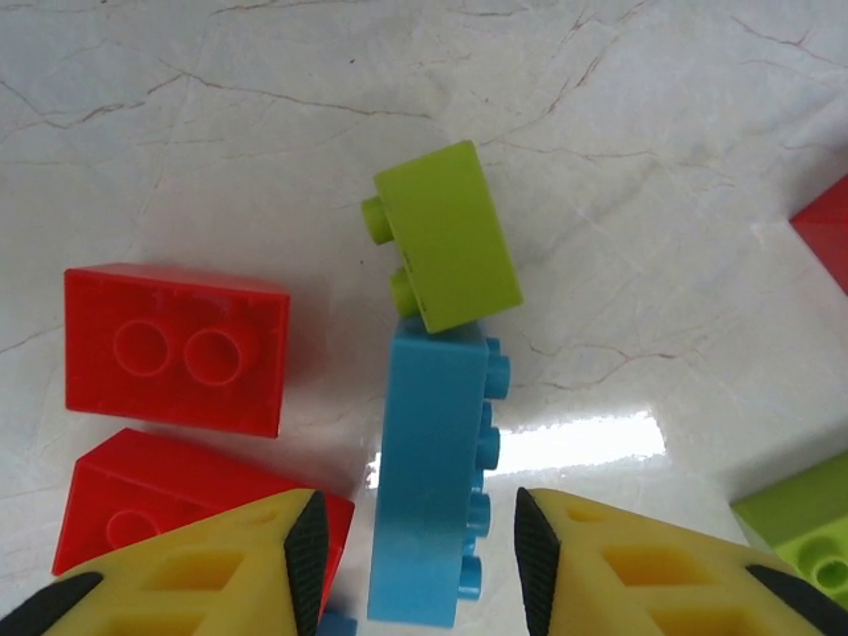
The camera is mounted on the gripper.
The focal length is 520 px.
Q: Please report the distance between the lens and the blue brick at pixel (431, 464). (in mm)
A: Looks like 104 millimetres.
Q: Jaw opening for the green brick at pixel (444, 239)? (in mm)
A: It's about 19 millimetres across.
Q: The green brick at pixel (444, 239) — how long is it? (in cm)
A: 3.1 centimetres.
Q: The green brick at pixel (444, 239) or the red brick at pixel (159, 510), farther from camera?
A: I think the red brick.
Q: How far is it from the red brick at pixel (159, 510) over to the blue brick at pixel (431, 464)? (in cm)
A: I'd say 6.6 centimetres.
